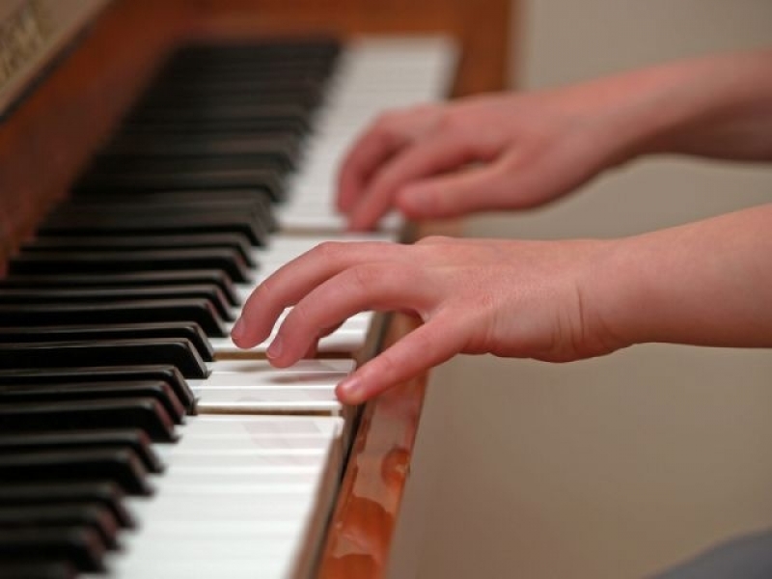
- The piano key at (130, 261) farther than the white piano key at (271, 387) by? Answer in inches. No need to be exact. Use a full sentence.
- Taking the white piano key at (271, 387) as the reference, the piano key at (130, 261) is farther away by 4 inches.
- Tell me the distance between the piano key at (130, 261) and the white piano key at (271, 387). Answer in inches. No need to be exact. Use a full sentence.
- The actual distance between the piano key at (130, 261) and the white piano key at (271, 387) is close to 5 inches.
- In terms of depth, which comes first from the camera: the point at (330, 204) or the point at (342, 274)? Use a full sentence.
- For the point at (330, 204) versus the point at (342, 274), closer to the camera is the point at (342, 274).
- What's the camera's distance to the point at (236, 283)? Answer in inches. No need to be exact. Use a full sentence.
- Relative to the camera, the point at (236, 283) sits at a depth of 28 inches.
